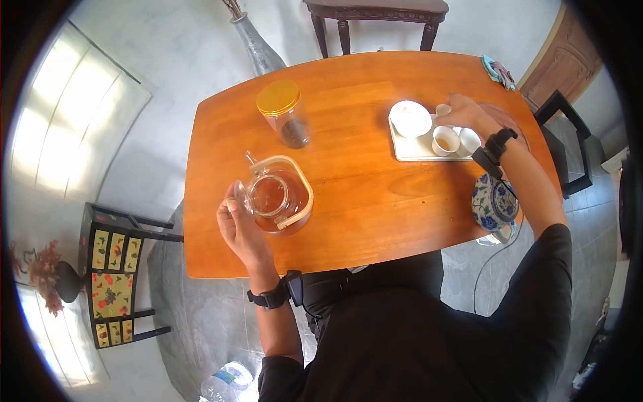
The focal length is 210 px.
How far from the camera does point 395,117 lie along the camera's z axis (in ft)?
1.26

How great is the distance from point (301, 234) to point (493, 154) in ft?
1.33

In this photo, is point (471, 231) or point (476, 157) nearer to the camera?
point (476, 157)

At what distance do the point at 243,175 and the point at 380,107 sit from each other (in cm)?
38.3

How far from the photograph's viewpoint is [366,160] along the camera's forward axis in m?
0.44

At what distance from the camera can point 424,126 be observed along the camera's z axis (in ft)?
1.24

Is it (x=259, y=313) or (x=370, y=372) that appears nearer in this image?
(x=370, y=372)

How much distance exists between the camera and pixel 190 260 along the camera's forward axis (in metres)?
0.46

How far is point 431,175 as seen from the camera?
1.338 ft

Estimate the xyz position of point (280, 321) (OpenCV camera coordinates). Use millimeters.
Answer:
(-79, 213, 331)

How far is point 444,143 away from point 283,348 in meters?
0.55

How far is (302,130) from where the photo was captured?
465 mm

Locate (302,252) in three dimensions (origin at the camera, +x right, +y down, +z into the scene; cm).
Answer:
(-4.3, 9.8, 42.2)

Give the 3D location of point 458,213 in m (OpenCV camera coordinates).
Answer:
(0.296, 0.016, 0.382)

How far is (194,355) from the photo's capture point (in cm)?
113.8

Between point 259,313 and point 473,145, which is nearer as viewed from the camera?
point 259,313

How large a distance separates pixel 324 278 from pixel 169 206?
4.807ft

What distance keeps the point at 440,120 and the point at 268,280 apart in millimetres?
455

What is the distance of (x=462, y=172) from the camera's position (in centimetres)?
39.3

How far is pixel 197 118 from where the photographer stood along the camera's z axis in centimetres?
55.8

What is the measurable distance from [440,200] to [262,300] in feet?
1.33

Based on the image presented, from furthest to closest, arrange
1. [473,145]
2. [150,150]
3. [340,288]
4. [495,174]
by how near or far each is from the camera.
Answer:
1. [150,150]
2. [340,288]
3. [473,145]
4. [495,174]

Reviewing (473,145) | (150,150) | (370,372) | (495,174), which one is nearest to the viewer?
(370,372)
